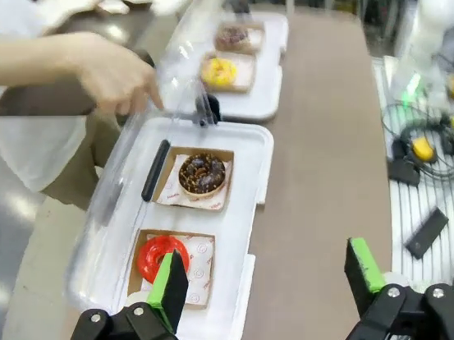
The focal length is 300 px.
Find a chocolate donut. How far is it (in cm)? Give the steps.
Position in the image: (202, 173)
Opposite edges: (179, 173), (225, 173)
Size in the image = 225 - 179 = 46 px
Actual size ≈ 9.0 cm
Distance = focal length × actual size / size in the image = 300 × 9.0 / 46 = 58.7 cm
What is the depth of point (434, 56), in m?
0.75
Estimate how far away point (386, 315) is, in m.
0.08
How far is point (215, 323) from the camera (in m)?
0.45
